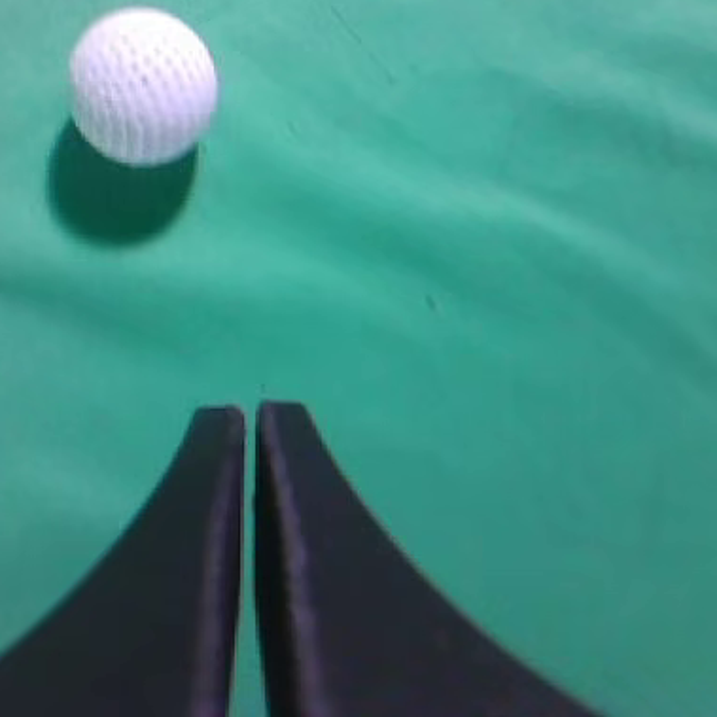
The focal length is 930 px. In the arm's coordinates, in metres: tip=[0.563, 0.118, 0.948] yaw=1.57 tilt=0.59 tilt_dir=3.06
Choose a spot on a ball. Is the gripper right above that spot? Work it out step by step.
Ball: pixel (142, 86)
Spot straight below the gripper: (224, 457)
Offset right in the picture ≈ -0.023 m
Offset up in the picture ≈ 0.088 m
Picture right, in the arm's axes = (cos(yaw), sin(yaw)) = (cos(1.57), sin(1.57)) = (0.001, 1.000)
Picture up, in the arm's axes = (-sin(yaw), cos(yaw)) = (-1.000, 0.001)
Move = offset right · picture right + offset up · picture up = -0.023 · (0.001, 1.000) + 0.088 · (-1.000, 0.001) = (-0.088, -0.023) m
Goal = tip + move = (0.563, 0.118) + (-0.088, -0.023) = (0.475, 0.095) m
Distance to move = √((-0.088)² + (-0.023)²) = 0.091 m
Lined up (within 0.02 m)? 0.091 ≥ 0.02, so no
